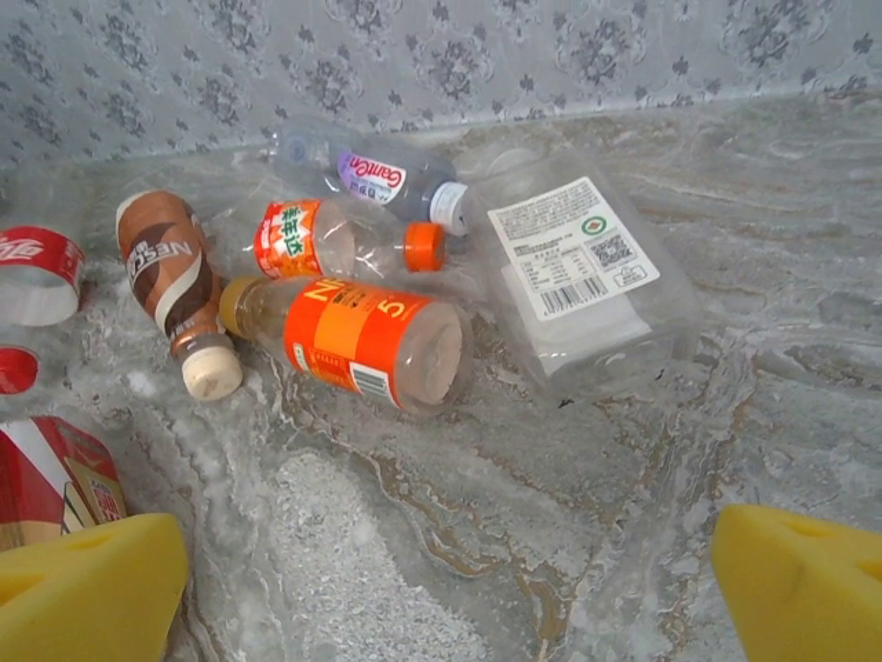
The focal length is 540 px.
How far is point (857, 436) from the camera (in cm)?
23.7
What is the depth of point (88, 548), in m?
0.077
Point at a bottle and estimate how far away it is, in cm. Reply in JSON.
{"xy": [396, 348], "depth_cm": 24.9}
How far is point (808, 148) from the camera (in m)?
0.344
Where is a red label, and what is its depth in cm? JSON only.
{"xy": [19, 366], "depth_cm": 34.9}
